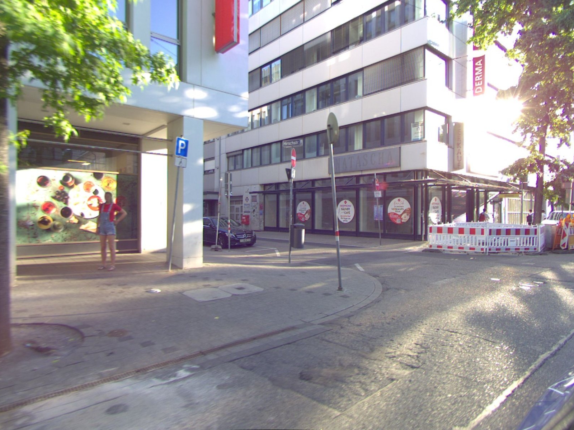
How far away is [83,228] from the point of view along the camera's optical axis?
35.1 ft

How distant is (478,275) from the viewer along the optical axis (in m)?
8.86

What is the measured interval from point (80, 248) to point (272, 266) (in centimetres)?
594

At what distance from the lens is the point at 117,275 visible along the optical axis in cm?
785

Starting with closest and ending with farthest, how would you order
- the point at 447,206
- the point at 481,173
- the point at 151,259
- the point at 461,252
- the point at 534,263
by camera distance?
the point at 151,259 → the point at 534,263 → the point at 461,252 → the point at 447,206 → the point at 481,173

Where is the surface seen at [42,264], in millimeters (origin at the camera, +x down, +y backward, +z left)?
(1200, -8781, 6197)

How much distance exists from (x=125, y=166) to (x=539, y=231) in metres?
16.7

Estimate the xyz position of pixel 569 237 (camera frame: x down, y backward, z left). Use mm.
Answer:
(882, -15084, -11562)

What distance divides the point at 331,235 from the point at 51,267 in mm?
16211

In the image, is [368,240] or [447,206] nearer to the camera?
[368,240]

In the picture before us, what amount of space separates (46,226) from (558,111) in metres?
19.5

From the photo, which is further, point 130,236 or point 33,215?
point 130,236

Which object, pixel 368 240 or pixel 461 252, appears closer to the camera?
pixel 461 252

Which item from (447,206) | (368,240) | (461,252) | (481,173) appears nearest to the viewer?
(461,252)

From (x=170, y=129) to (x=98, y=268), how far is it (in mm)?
3905

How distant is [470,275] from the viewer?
28.8 feet

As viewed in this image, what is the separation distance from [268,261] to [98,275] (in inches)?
192

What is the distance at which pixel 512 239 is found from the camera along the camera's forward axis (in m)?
17.4

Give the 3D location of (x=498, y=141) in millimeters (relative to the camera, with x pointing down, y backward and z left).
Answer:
(-4878, -24895, -14439)

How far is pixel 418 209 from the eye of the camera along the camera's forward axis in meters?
18.9

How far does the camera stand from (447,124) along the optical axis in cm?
2020

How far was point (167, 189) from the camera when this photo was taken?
9670 mm

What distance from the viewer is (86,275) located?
7.70 meters
